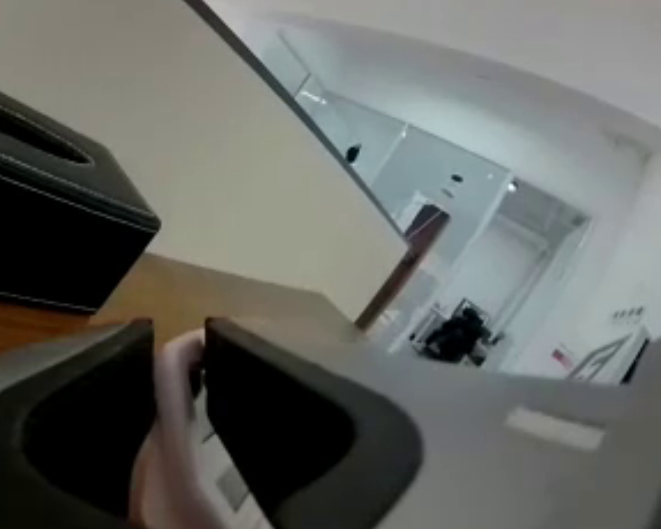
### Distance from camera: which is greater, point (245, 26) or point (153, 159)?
Point (245, 26)

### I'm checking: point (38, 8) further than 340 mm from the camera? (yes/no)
No

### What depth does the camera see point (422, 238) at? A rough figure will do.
1939 mm

